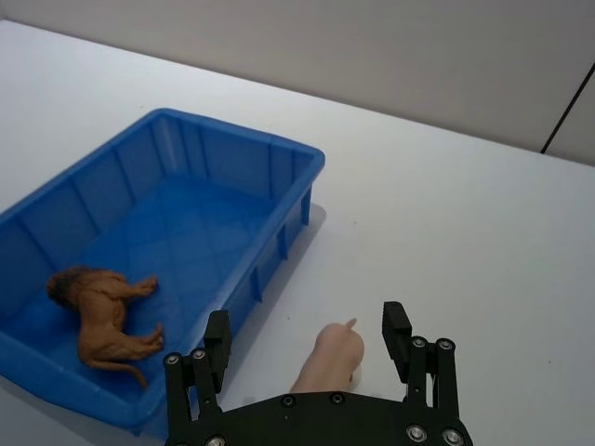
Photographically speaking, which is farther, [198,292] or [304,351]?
[198,292]

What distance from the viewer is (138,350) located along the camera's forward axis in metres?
0.232

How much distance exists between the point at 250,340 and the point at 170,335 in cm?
5.8

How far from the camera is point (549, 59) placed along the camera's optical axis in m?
0.393

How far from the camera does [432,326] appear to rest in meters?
0.281

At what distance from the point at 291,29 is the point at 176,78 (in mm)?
198

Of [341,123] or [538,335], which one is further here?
[341,123]

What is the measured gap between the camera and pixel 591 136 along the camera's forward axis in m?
0.423

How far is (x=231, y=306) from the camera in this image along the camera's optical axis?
0.239m

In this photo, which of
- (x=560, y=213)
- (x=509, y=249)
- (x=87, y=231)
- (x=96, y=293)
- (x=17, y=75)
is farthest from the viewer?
(x=17, y=75)

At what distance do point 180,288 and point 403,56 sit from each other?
1.256 feet

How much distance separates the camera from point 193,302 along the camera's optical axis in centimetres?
28.4

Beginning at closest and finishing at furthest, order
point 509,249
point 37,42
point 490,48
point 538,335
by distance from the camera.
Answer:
point 538,335 → point 509,249 → point 490,48 → point 37,42

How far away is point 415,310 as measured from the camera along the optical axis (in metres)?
0.290

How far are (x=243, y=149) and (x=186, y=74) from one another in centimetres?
31.5

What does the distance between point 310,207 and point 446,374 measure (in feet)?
0.808

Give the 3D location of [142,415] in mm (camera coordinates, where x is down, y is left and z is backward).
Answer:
(88, 70, -166)

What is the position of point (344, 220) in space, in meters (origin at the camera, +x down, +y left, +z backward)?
(-0.003, -0.048, -0.359)

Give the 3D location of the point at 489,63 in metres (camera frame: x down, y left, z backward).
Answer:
(-0.186, -0.225, -0.421)

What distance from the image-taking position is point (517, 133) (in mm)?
456

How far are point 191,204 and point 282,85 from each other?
0.946 feet

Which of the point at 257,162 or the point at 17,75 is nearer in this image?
the point at 257,162

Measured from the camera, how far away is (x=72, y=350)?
0.839 ft
